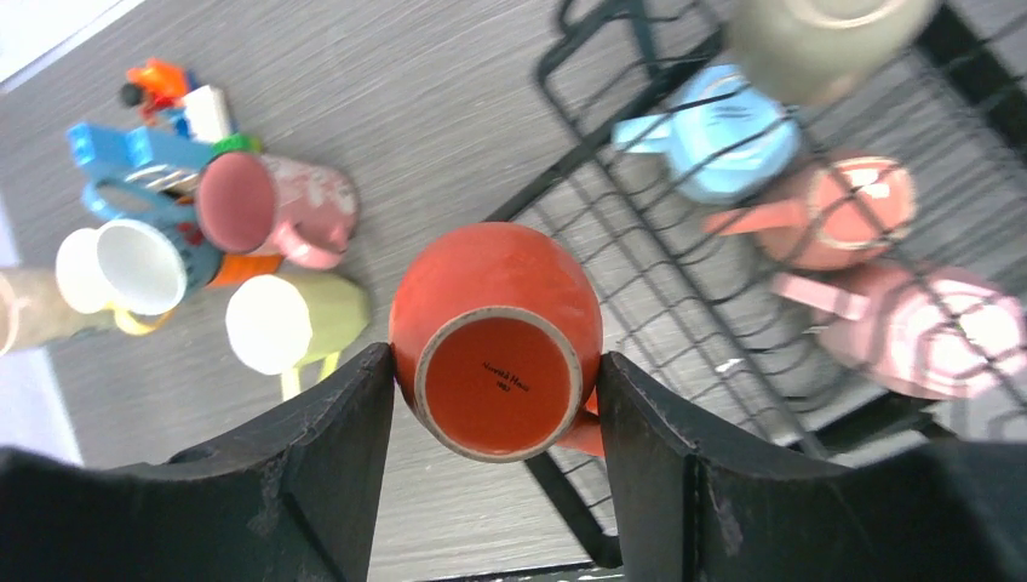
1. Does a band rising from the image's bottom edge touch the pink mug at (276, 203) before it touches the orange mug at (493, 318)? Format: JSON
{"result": "no"}
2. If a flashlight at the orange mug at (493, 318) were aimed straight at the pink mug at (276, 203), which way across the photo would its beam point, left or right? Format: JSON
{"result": "left"}
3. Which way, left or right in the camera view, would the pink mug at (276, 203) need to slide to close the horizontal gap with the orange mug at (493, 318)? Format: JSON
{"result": "right"}
